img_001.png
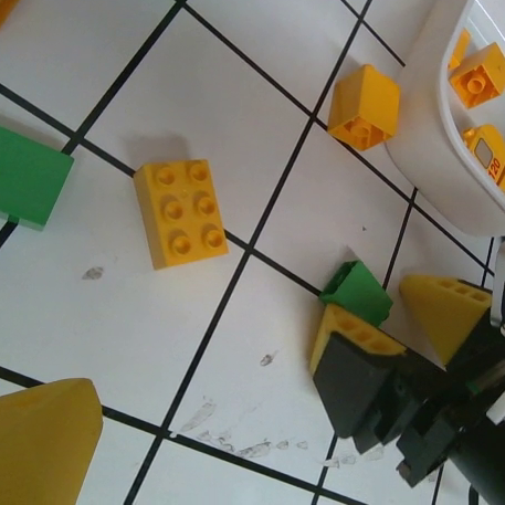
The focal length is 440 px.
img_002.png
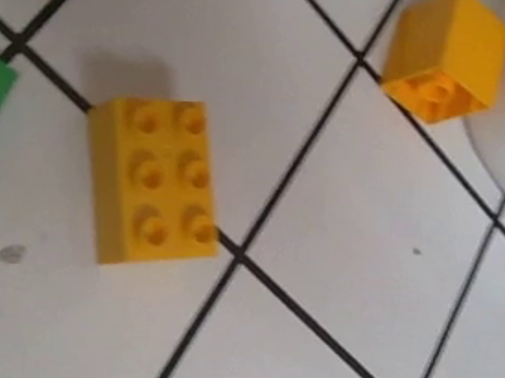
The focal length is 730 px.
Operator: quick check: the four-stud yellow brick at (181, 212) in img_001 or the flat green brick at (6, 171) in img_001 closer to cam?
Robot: The flat green brick.
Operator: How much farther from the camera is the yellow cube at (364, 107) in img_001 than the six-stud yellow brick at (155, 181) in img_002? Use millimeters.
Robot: 55mm.
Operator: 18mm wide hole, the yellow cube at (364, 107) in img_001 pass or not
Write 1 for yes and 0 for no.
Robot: 0
